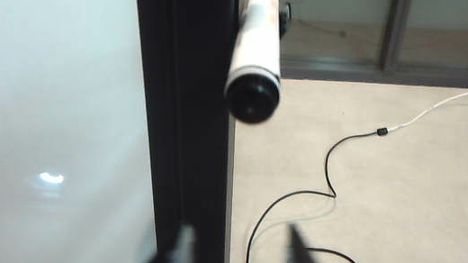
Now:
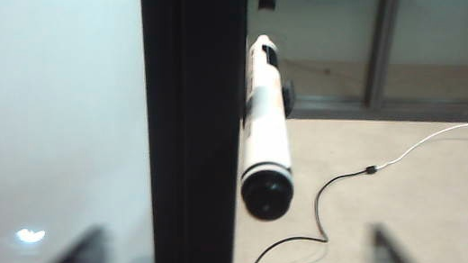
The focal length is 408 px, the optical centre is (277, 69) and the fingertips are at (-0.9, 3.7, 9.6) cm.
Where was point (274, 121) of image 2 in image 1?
[267, 34]
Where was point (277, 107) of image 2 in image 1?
[271, 23]
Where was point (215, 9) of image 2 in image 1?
out of view
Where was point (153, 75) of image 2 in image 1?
out of view
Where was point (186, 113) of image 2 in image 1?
[177, 28]
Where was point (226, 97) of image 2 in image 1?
[218, 11]
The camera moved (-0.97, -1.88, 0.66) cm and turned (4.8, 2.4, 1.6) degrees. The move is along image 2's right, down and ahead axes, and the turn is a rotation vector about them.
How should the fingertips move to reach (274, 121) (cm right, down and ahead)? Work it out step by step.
Same point in image 1: (267, 34)
Lens distortion: small
With the camera's turn undone = (267, 34) rotated by (-4.8, -2.4, -1.6) degrees = (249, 69)
Shift in y = 69 - 121 = -52 px
Pixels from centre = 69 - 69 = 0 px
Depth = (focal length * move down - pixels from centre * move ahead) / shift = (408 * (-1.88) - 0 * 0.66) / (-52) = (-767.04 - 0) / (-52) = -767.04 / (-52) = 14.8 cm
Right of the camera = (x - centre x) * depth / focal length = (274 - 277) * 14.8 / 408 = -0.1 cm
Down from the camera = (y - centre y) * depth / focal length = (121 - 69) * 14.8 / 408 = 1.9 cm
Offset = (right, down, depth) - fingertips = (-0.1, 1.9, 14.8) - (-0.9, 3.7, 9.6) = (0.8, -1.8, 5.2) cm
Between the fingers? no
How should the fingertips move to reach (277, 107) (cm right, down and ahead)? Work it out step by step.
Same point in image 1: (271, 23)
Lens distortion: small
With the camera's turn undone = (271, 23) rotated by (-4.8, -2.4, -1.6) degrees = (253, 58)
Shift in y = 58 - 107 = -49 px
Pixels from centre = 58 - 69 = -11 px
Depth = (focal length * move down - pixels from centre * move ahead) / shift = (408 * (-1.88) - (-11) * 0.66) / (-49) = (-767.04 - (-7.26)) / (-49) = -759.78 / (-49) = 15.5 cm
Right of the camera = (x - centre x) * depth / focal length = (277 - 277) * 15.5 / 408 = 0.0 cm
Down from the camera = (y - centre y) * depth / focal length = (107 - 69) * 15.5 / 408 = 1.4 cm
Offset = (right, down, depth) - fingertips = (0.0, 1.4, 15.5) - (-0.9, 3.7, 9.6) = (0.9, -2.3, 5.9) cm
Between the fingers? no
